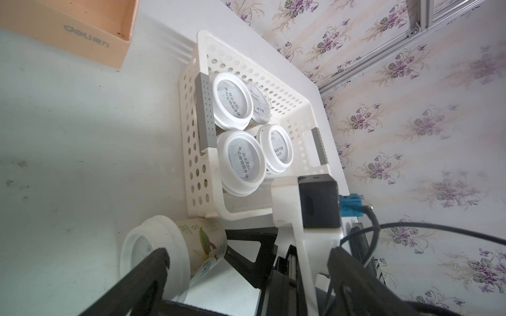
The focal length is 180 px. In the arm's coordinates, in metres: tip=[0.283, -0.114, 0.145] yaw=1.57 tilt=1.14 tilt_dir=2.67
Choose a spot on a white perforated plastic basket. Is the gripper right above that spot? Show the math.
White perforated plastic basket: pixel (215, 57)
Where the gripper would land: (191, 255)
Offset right in the picture: about 0.006 m
Offset up in the picture: about 0.233 m
Picture right, in the arm's axes = (cos(yaw), sin(yaw)) = (cos(1.57), sin(1.57)) = (0.001, 1.000)
Picture up, in the arm's axes = (-sin(yaw), cos(yaw)) = (-1.000, 0.001)
Move = offset right * picture right + offset up * picture up = 0.006 * (0.001, 1.000) + 0.233 * (-1.000, 0.001) = (-0.233, 0.006) m
New position = tip + move = (0.283, -0.114) + (-0.233, 0.006) = (0.050, -0.108) m
Length of the move = sqrt((-0.233)^2 + 0.006^2) = 0.233 m
Lined up (within 0.02 m)? 0.233 >= 0.02, so no
